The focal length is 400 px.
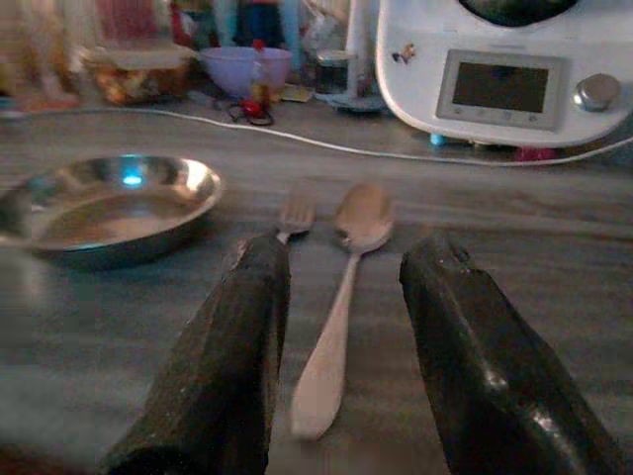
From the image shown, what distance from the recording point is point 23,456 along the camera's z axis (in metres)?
0.144

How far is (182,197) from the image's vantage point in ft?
0.960

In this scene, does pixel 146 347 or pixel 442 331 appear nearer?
pixel 442 331

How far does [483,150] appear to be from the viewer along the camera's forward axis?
1.510 ft

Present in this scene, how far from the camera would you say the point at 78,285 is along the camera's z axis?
22.5 centimetres

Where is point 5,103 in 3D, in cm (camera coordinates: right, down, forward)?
(-44.1, -18.2, 56.6)

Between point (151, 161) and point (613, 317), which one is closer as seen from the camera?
point (613, 317)

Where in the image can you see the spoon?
[342,297]

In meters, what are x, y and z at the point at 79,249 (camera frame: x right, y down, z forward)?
(-0.122, 0.009, 0.205)

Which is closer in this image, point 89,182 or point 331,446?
point 331,446

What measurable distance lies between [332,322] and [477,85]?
362 mm

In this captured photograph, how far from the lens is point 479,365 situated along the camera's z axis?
60 mm

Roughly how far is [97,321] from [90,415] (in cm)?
5.6

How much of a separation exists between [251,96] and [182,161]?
31.7 cm

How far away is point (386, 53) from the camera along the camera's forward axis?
0.473 metres

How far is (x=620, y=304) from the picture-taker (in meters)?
0.225

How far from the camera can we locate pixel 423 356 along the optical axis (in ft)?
0.274

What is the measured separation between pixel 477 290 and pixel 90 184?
0.963 feet
